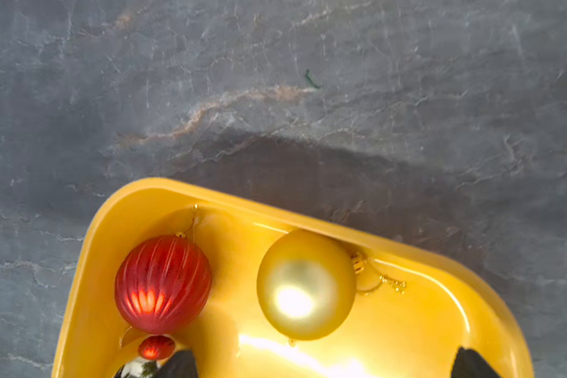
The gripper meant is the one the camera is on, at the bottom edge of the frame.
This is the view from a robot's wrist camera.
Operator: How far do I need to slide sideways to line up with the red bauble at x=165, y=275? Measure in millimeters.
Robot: 96 mm to the left
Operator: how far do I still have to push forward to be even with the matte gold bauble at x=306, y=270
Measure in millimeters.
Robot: about 86 mm
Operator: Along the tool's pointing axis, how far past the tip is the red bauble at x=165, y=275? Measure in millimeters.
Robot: about 103 mm
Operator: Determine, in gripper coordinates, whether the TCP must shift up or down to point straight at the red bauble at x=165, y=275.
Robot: down
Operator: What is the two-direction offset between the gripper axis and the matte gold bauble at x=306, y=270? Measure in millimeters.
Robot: 9 mm to the left / 42 mm down
